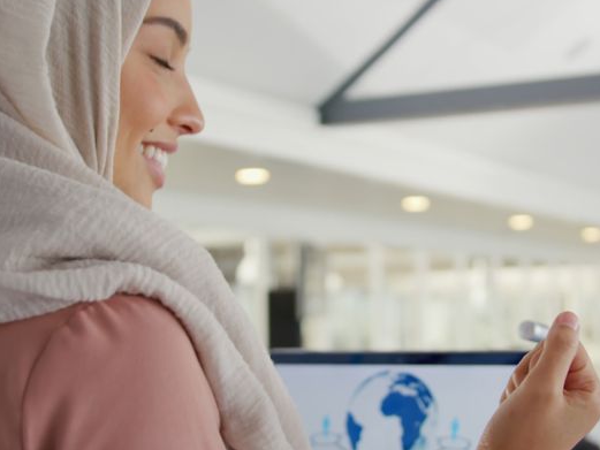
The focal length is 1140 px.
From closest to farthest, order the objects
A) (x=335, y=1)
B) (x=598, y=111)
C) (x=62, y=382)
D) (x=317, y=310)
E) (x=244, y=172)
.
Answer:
(x=62, y=382) → (x=335, y=1) → (x=244, y=172) → (x=598, y=111) → (x=317, y=310)

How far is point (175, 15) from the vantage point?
2.86ft

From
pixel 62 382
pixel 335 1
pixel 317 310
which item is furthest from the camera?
pixel 317 310

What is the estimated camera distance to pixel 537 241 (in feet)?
39.7

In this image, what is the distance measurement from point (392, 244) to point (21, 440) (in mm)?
9521

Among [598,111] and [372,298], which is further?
[372,298]

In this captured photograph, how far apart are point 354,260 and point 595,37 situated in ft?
14.3

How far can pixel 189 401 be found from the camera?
0.67 m

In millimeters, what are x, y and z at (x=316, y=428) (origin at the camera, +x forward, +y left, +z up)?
(1212, -17, -217)

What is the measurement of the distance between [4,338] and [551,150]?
27.4ft

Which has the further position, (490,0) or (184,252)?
(490,0)

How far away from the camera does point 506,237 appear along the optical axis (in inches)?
460

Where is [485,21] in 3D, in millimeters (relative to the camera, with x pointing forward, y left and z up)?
(6285, -1026, 1130)

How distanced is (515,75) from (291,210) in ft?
8.06

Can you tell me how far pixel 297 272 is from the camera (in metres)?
10.2

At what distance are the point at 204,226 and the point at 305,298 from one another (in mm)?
2409

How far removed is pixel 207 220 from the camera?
321 inches

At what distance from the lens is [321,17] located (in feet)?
18.4

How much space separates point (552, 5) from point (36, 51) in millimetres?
6086

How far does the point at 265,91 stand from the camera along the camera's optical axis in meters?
6.18

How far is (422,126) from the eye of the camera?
746cm

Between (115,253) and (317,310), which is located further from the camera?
(317,310)

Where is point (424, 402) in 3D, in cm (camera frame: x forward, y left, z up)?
(117, -13, -18)
